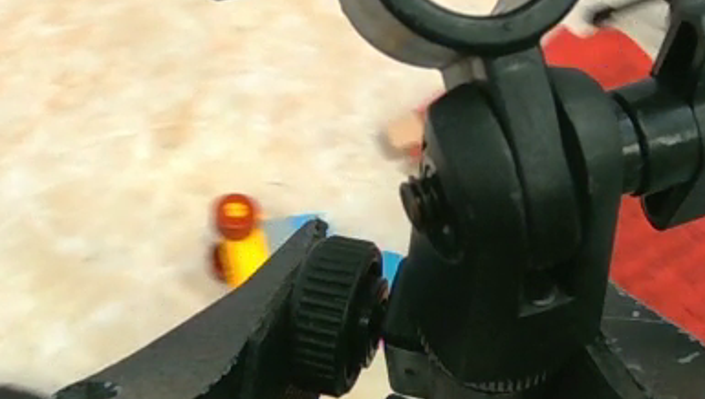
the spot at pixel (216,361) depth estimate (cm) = 8.7
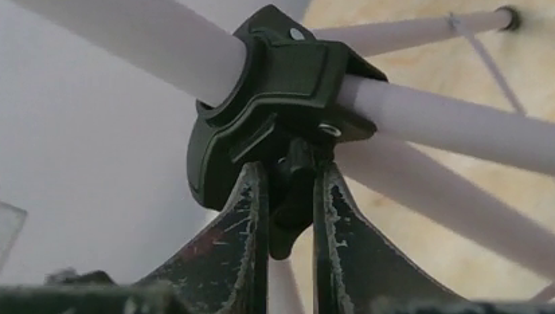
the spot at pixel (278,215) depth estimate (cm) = 10.9
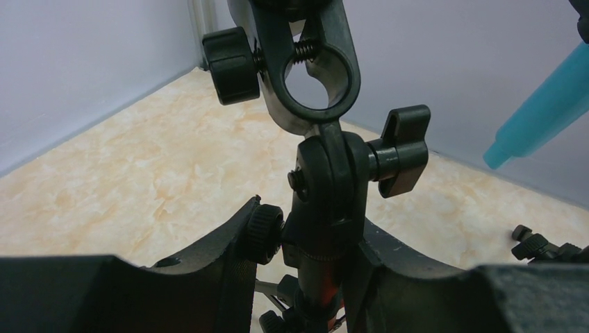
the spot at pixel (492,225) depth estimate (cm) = 30.5
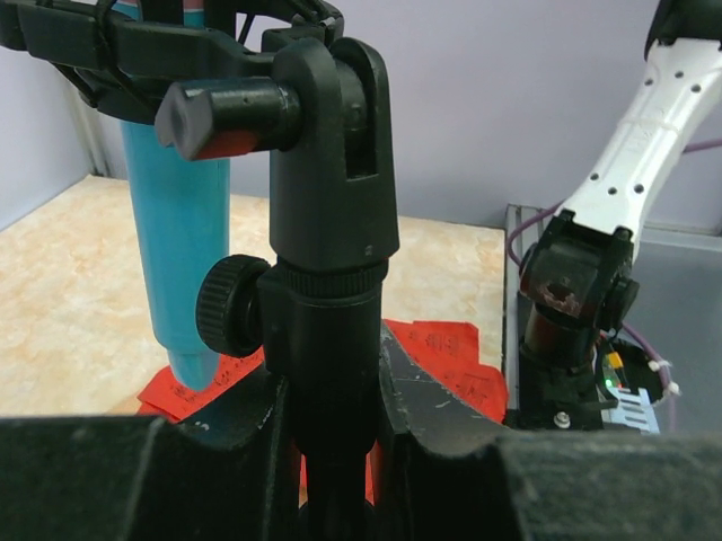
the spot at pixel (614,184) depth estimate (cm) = 41.0
